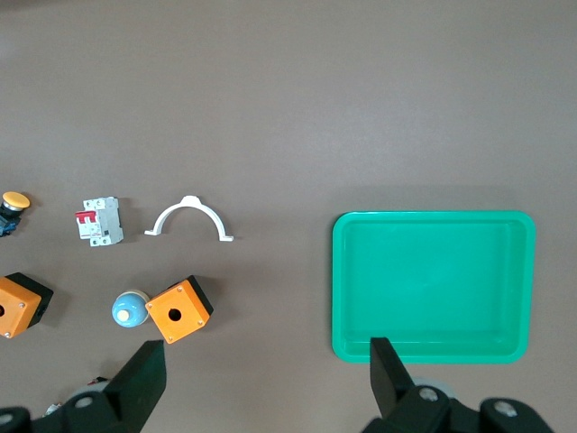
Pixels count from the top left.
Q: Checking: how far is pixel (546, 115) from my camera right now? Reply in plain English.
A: Looks like 56.8 centimeters.
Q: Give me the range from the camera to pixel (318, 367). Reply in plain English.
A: Pixel (318, 367) sits about 63.5 centimeters away.
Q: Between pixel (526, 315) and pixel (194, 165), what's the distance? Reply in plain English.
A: I get 61.5 centimeters.
